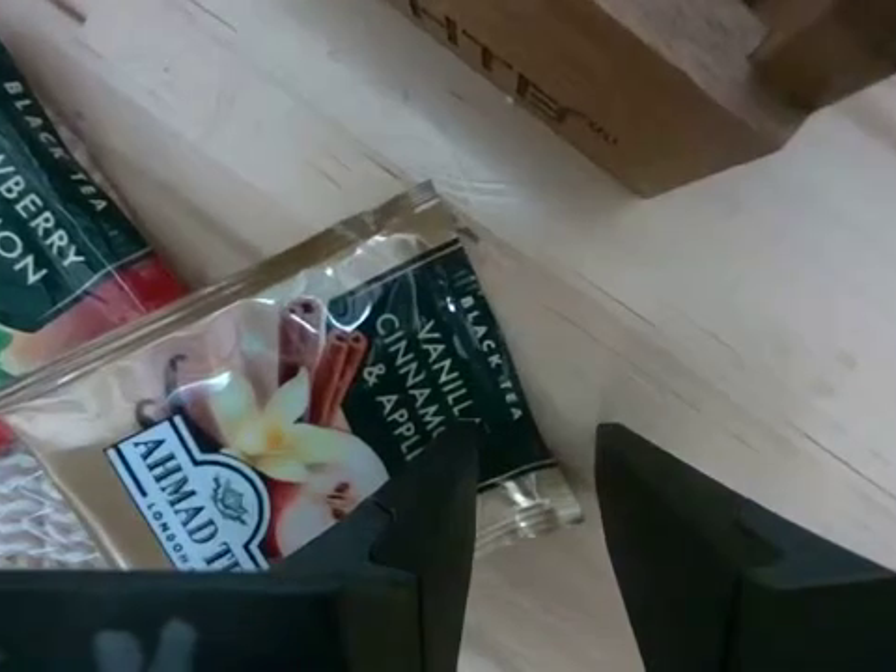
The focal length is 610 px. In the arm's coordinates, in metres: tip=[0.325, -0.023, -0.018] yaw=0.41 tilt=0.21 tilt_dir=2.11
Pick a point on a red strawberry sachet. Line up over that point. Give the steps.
Red strawberry sachet: at (21, 267)
Going straight down, the gripper lands at: (537, 441)
Gap right in the image: about -0.081 m
Gap up in the image: about 0.031 m
Image right, in the arm's axes = (cos(yaw), sin(yaw)) = (cos(0.41), sin(0.41)) = (0.917, 0.399)
Image up, in the arm's axes = (-sin(yaw), cos(yaw)) = (-0.399, 0.917)
Move = gap right * image right + gap up * image up = -0.081 * (0.917, 0.399) + 0.031 * (-0.399, 0.917) = (-0.087, -0.004) m
Target = tip + move = (0.325, -0.023) + (-0.087, -0.004) = (0.238, -0.027) m
Distance to move = sqrt((-0.087)^2 + (-0.004)^2) = 0.087 m
Lined up before the move (within 0.02 m)? 0.087 >= 0.02, so no
